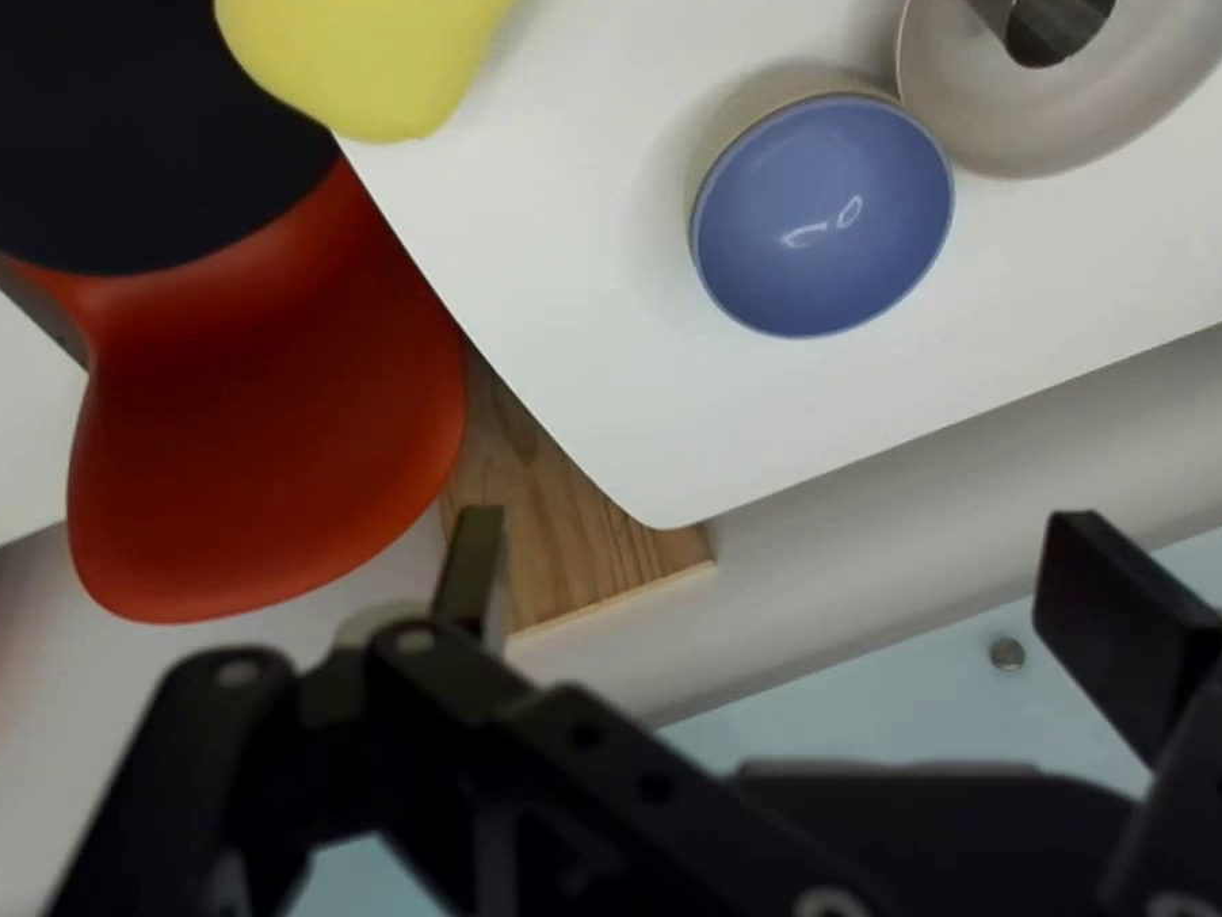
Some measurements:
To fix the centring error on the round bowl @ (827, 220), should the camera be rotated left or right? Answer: right
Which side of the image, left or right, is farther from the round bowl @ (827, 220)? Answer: left
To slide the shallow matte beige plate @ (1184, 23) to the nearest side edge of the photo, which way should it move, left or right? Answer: right
